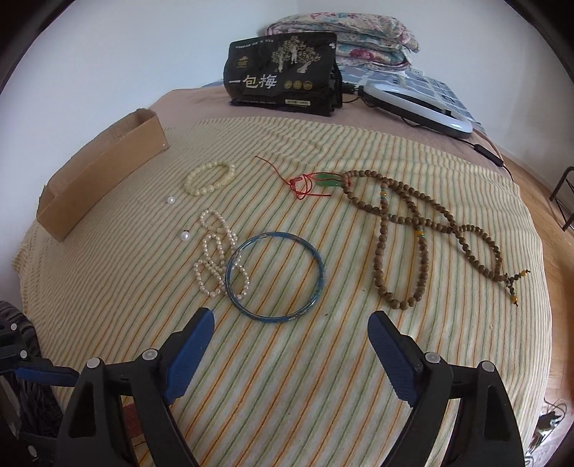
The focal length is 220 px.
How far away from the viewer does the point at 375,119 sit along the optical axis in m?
0.308

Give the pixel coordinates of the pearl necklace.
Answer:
(219, 259)

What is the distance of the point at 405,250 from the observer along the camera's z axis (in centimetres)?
15.9

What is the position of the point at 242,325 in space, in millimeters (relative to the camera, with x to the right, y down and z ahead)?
(-31, 50, 138)

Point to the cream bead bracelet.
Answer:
(210,178)

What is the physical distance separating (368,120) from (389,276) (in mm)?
286

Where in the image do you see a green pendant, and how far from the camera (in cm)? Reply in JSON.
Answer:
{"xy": [319, 181], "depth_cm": 20.9}

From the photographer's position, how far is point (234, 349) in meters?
0.129

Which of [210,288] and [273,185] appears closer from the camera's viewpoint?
[210,288]

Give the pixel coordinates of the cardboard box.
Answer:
(100,180)

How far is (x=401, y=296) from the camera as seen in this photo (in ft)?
0.455

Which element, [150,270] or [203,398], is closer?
[203,398]

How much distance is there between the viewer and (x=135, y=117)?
317mm

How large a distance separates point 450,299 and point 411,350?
97mm

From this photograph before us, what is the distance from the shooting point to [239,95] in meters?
0.361

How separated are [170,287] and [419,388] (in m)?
0.173

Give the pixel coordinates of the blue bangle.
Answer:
(275, 277)

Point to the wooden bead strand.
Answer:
(419, 234)

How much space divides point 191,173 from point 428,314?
0.274 meters

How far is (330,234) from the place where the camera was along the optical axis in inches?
6.76

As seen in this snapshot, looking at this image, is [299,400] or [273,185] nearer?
[299,400]

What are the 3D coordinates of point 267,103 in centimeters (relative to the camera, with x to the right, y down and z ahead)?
(-4.1, -27.3, 34.7)

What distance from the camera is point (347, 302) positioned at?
0.463 feet
